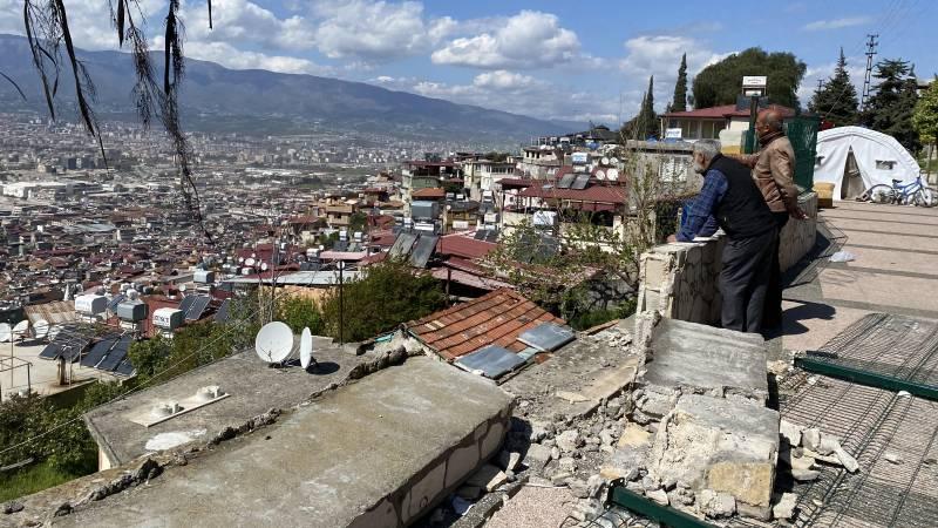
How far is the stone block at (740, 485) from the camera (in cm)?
415.2
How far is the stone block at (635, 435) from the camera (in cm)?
522.3
